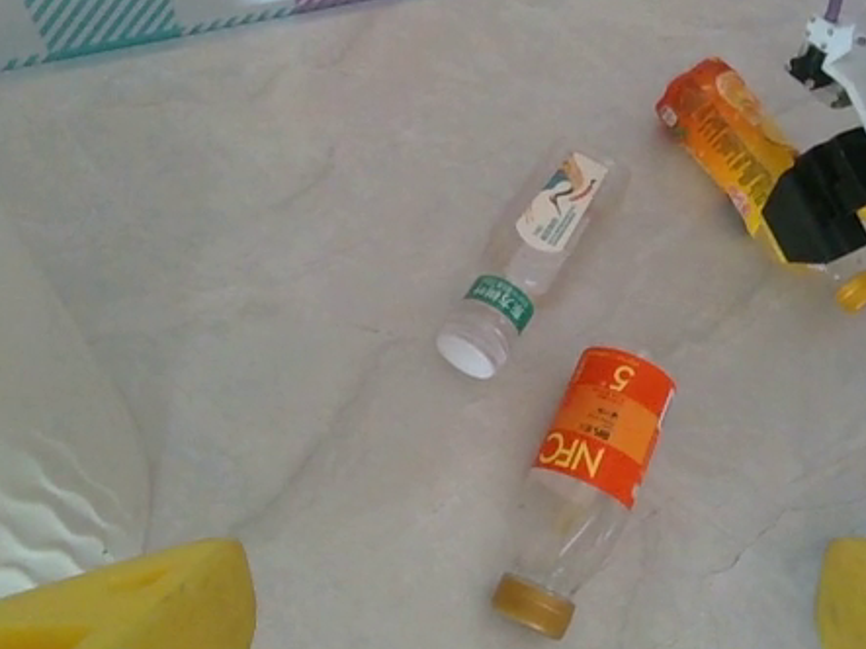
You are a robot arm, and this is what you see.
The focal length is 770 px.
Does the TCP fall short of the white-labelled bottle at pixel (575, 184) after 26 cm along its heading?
yes
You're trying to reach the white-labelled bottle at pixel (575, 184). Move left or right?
Should be right.
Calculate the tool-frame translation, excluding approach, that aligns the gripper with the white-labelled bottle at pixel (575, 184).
Move 2.9 cm to the right and 7.7 cm down.
